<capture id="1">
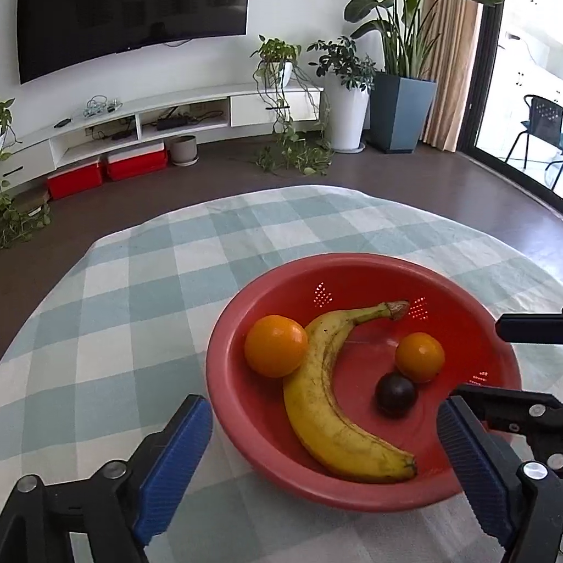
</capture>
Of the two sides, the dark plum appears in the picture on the right.
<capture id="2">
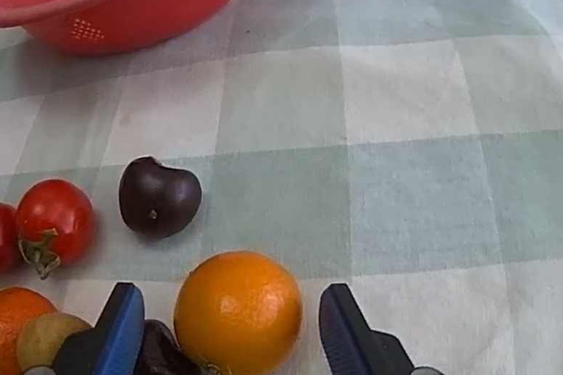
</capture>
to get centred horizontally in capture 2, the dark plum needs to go right.
